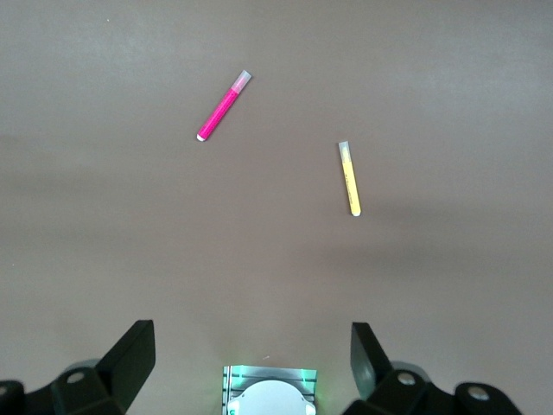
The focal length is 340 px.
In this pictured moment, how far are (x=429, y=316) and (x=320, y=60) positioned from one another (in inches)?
20.66

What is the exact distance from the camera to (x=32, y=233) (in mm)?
607

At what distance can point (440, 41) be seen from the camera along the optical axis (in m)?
0.524

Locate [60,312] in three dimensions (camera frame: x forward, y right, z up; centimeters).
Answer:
(65.4, -43.2, -20.5)

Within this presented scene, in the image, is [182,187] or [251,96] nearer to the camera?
[251,96]

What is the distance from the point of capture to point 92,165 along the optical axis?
1.880 feet

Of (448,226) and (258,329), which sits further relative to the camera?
(258,329)

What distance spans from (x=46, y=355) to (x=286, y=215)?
0.577 meters

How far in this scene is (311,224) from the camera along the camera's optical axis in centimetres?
60.8

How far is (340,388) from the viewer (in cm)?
71.4

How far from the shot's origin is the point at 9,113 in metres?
0.547

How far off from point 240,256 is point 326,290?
17.8 cm

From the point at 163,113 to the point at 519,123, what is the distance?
59.8cm

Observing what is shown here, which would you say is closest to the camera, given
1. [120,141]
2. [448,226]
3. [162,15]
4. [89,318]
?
[162,15]

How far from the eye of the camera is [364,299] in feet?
2.142

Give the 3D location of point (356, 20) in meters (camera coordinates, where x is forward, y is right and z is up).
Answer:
(0.514, 0.120, 0.292)

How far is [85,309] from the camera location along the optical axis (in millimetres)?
652

